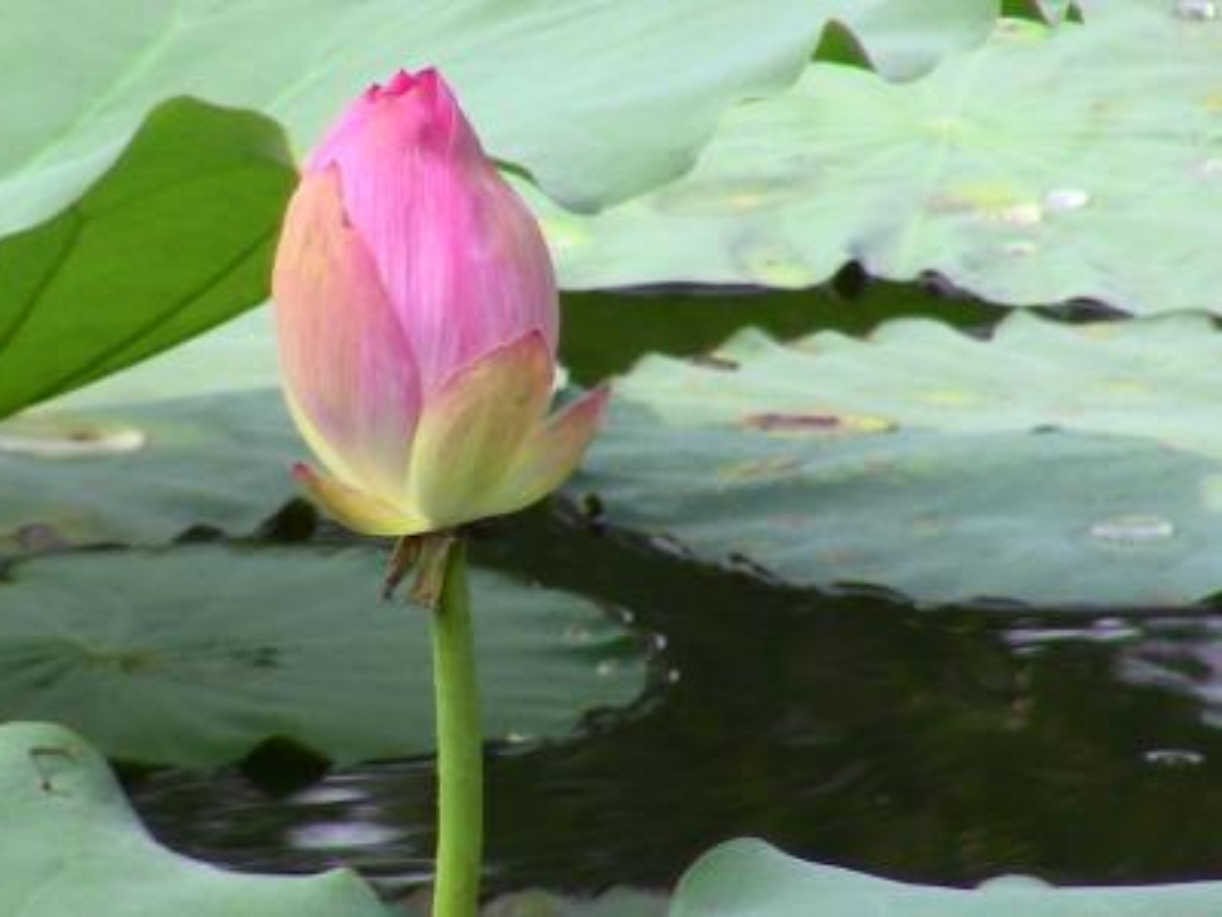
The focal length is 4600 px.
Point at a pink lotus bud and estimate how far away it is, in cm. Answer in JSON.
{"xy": [420, 322], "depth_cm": 107.8}
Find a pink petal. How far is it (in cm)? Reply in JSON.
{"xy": [343, 343], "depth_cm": 108.0}
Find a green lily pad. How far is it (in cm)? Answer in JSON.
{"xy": [145, 655], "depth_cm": 152.9}
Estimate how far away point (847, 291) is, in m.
2.135
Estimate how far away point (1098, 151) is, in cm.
213.3
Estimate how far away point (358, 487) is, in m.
1.096
